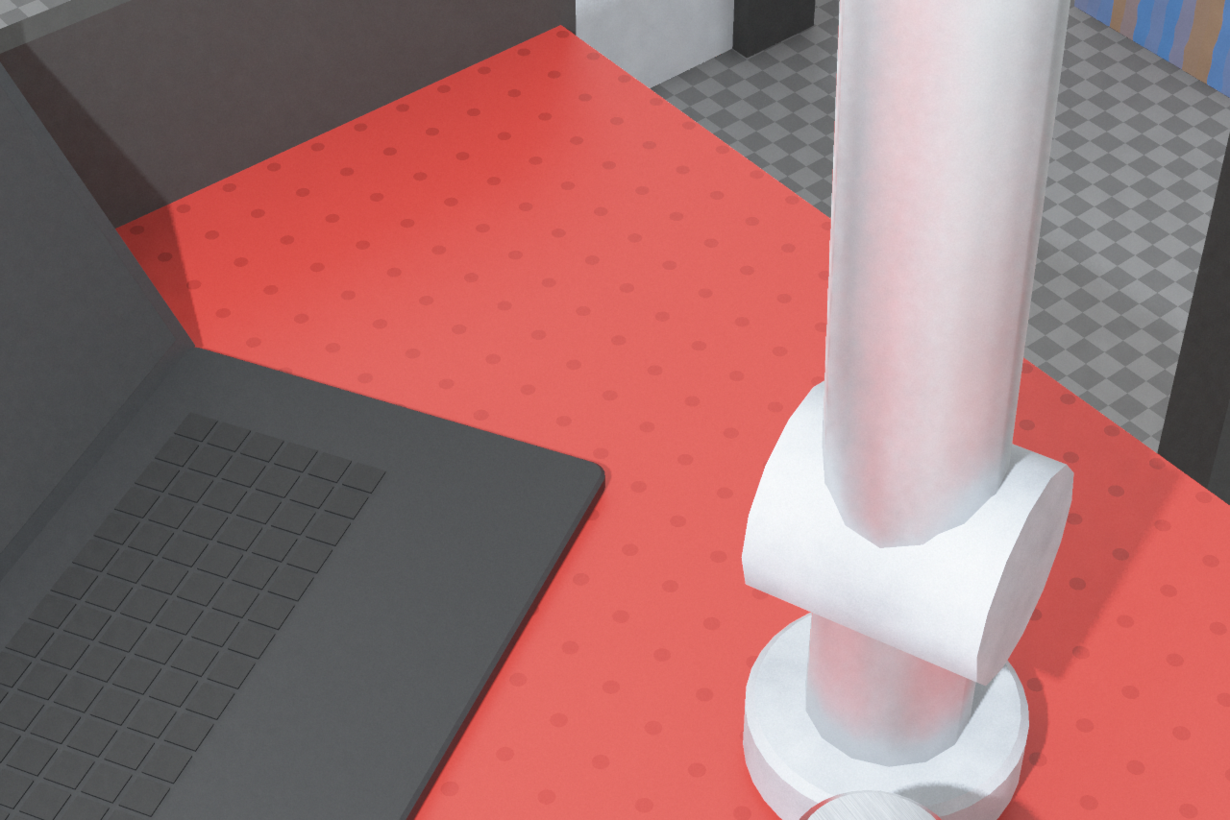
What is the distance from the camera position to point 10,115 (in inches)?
44.10

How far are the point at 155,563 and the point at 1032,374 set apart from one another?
46.0 cm

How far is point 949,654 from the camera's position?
88.7 centimetres

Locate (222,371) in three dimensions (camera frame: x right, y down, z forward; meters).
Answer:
(-0.203, -0.020, 1.188)

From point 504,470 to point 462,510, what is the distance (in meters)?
0.033

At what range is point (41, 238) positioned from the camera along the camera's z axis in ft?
3.699

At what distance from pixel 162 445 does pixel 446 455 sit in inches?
5.62

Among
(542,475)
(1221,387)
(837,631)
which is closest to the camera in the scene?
(837,631)

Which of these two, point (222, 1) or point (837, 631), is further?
point (222, 1)

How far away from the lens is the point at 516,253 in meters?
1.275

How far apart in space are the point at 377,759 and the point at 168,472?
211mm

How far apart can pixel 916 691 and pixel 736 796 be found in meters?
0.110

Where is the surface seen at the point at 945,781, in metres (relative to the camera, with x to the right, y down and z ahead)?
(0.139, 0.157, 0.969)

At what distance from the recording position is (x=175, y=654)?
1.051m

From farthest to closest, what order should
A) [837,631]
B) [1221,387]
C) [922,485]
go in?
[1221,387], [837,631], [922,485]

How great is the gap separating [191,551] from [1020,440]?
41.8 cm

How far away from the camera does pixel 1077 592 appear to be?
1.092m

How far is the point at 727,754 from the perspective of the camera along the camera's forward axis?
1023mm

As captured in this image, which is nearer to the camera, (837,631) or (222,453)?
(837,631)

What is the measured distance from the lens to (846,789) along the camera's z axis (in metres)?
0.966

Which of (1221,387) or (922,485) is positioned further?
(1221,387)

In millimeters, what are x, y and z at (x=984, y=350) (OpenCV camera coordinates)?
(129, -21, 803)

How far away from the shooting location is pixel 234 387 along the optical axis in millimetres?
1180
